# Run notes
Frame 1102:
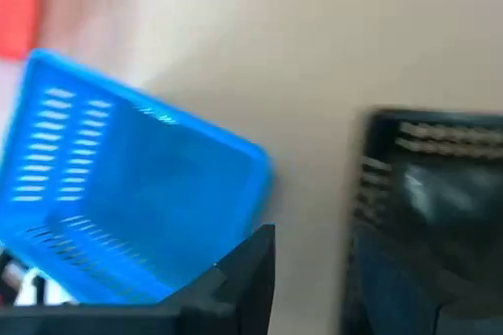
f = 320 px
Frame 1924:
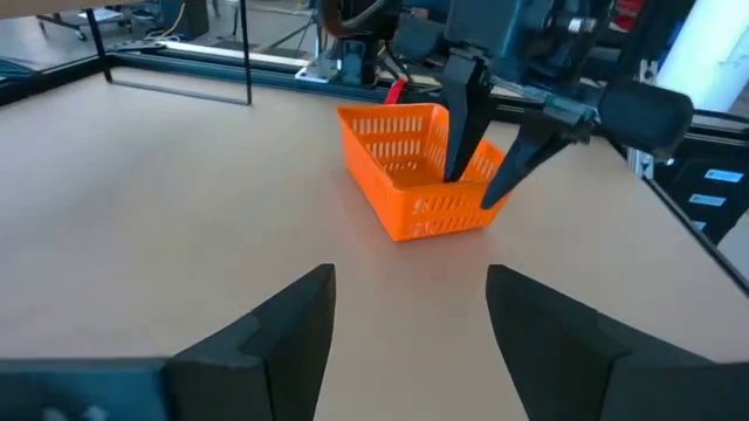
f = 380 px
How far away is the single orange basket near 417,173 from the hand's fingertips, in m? 0.319 m
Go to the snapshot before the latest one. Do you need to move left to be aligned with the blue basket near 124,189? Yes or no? yes
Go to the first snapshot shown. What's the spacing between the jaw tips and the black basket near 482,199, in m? 0.131 m
